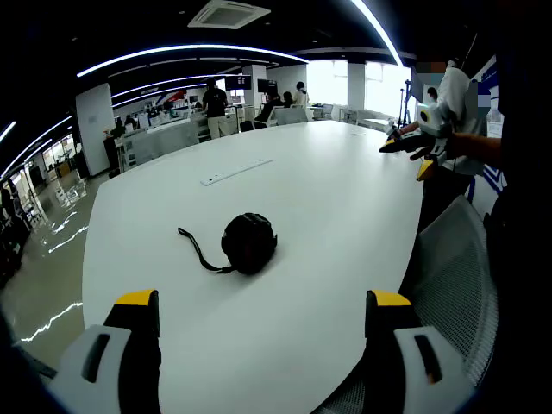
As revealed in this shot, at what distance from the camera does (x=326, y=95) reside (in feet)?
16.962

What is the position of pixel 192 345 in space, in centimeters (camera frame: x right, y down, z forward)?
(-10.7, 18.7, 18.3)

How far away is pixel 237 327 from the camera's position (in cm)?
21.3

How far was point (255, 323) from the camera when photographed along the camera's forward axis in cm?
21.8

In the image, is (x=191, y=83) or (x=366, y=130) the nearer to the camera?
(x=366, y=130)

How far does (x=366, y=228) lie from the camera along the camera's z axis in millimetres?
369

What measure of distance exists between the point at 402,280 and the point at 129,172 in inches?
45.93

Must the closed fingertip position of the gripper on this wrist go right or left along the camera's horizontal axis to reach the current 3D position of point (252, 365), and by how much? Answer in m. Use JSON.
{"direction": "left", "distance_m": 0.026}

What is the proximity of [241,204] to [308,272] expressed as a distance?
251 mm

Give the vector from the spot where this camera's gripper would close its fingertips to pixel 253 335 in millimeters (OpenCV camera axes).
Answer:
(-27, 111, 88)

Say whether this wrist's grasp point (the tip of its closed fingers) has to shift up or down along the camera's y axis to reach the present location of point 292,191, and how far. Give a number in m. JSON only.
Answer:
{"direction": "up", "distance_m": 0.110}

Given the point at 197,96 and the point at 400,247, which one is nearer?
the point at 400,247

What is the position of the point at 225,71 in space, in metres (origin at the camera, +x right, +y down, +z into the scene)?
(-1.751, -5.423, 5.491)

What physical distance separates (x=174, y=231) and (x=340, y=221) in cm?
38.1

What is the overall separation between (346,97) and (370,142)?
5.086 m

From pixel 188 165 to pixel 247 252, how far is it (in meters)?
0.625

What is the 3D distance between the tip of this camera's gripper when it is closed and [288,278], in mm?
176

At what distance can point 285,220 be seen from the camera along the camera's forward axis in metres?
0.404

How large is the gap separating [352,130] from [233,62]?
19.486 ft

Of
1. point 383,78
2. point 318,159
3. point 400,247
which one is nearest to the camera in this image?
point 400,247

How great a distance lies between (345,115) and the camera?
4.601 metres

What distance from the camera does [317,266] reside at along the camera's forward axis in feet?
0.974

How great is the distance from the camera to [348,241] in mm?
340

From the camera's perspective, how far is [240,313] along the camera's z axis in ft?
0.759

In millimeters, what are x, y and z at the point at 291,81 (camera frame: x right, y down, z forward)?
(808, -4961, 5788)

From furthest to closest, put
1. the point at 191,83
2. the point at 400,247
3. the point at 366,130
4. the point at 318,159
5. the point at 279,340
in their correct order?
the point at 191,83 → the point at 366,130 → the point at 318,159 → the point at 400,247 → the point at 279,340

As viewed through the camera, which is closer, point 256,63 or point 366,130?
point 366,130
